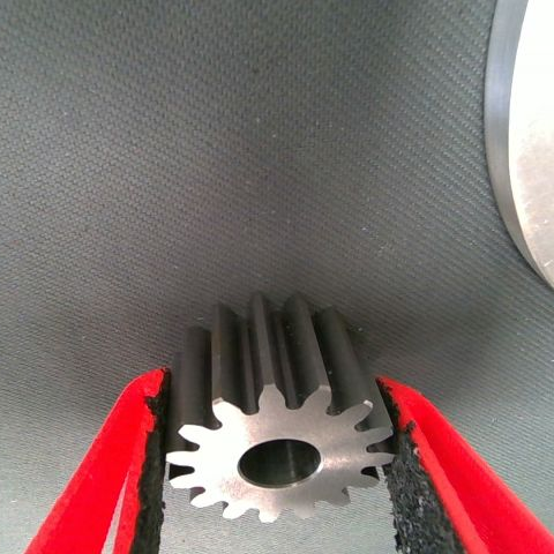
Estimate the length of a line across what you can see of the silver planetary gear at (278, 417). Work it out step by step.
Physical span ≈ 3.8 cm
Endpoints: (274, 311), (282, 510)
Span in the image = √((282 − 274)² + (510 − 311)²) = 199 px
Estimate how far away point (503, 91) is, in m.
0.064
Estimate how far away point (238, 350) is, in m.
0.084
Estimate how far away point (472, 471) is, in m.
0.066
